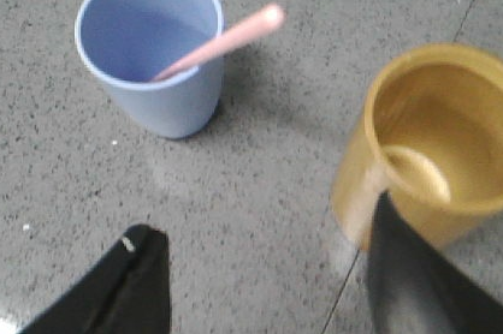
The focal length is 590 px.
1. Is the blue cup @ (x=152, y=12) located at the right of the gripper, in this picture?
No
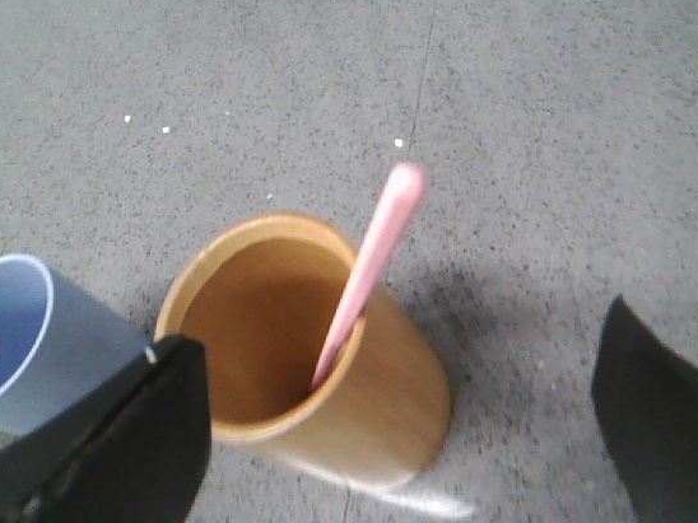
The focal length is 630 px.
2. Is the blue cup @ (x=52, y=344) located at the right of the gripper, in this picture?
No
